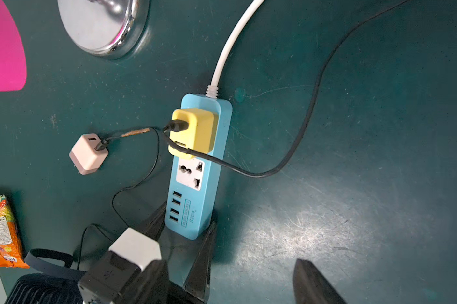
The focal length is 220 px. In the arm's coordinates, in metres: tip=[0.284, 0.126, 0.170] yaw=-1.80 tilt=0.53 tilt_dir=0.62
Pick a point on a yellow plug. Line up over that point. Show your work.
Yellow plug: at (195, 138)
Going straight down, the gripper lands at: (283, 181)
Gap right in the image ≈ -0.072 m
Gap up in the image ≈ 0.047 m
Image right, in the arm's axes = (cos(yaw), sin(yaw)) = (cos(-1.80), sin(-1.80)) = (-0.227, -0.974)
Image up, in the arm's axes = (-sin(yaw), cos(yaw)) = (0.974, -0.227)
Move = gap right × image right + gap up × image up = -0.072 × (-0.227, -0.974) + 0.047 × (0.974, -0.227) = (0.062, 0.059) m
Target = tip + move = (0.284, 0.126) + (0.062, 0.059) = (0.346, 0.185) m
Length of the move = √(0.062² + 0.059²) = 0.086 m
Lined up before moving (within 0.02 m)? 0.086 ≥ 0.02, so no
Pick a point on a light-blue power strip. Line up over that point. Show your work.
Light-blue power strip: at (189, 203)
Going straight down, the gripper lands at: (283, 181)
Gap right in the image ≈ -0.101 m
Gap up in the image ≈ -0.028 m
Image right, in the arm's axes = (cos(yaw), sin(yaw)) = (cos(-1.80), sin(-1.80)) = (-0.227, -0.974)
Image up, in the arm's axes = (-sin(yaw), cos(yaw)) = (0.974, -0.227)
Move = gap right × image right + gap up × image up = -0.101 × (-0.227, -0.974) + (-0.028) × (0.974, -0.227) = (-0.004, 0.105) m
Target = tip + move = (0.284, 0.126) + (-0.004, 0.105) = (0.280, 0.231) m
Length of the move = √((-0.004)² + 0.105²) = 0.105 m
Lined up before moving (within 0.02 m)? 0.105 ≥ 0.02, so no
